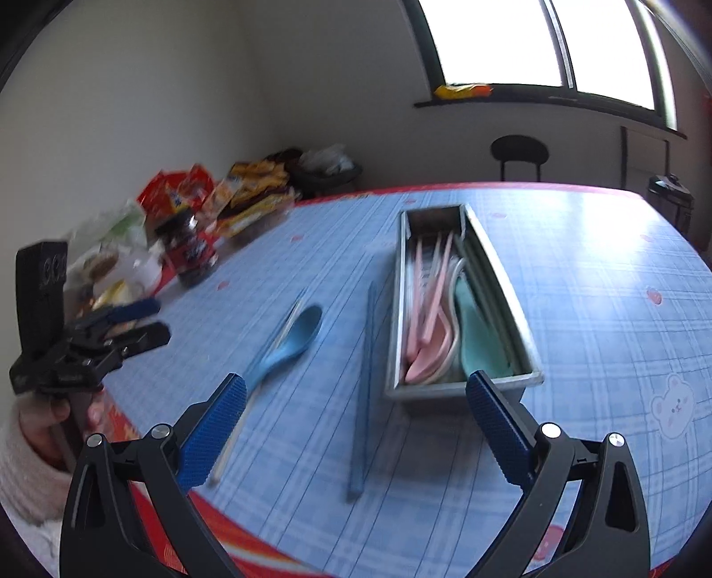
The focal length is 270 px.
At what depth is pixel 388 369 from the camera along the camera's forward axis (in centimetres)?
16.6

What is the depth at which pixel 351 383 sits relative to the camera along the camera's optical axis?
0.699 feet

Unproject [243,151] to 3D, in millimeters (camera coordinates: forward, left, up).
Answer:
(1100, 532, 687)

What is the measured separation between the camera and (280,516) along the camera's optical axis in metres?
0.13

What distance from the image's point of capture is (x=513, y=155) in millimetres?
837

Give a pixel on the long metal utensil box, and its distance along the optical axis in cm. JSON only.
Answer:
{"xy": [512, 294], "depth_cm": 18.5}

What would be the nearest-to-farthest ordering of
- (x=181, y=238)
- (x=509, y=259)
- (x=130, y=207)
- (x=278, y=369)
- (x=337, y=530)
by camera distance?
1. (x=337, y=530)
2. (x=278, y=369)
3. (x=509, y=259)
4. (x=181, y=238)
5. (x=130, y=207)

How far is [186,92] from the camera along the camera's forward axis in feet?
2.44

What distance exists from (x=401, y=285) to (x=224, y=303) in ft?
0.91

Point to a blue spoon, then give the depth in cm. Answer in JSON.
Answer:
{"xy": [292, 343], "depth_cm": 25.4}

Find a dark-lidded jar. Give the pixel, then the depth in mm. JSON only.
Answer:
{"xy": [192, 251], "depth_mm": 439}

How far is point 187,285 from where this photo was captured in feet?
1.53

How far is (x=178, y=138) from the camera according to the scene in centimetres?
77.9

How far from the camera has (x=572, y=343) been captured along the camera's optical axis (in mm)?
173

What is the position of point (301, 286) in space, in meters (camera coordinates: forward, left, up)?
(0.355, 0.069, 0.013)

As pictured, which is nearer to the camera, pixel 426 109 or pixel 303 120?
pixel 426 109

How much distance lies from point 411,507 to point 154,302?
11.46 inches

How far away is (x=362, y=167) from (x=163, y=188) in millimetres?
860

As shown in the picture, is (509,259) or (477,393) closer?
(477,393)

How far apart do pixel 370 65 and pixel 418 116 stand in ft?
1.12
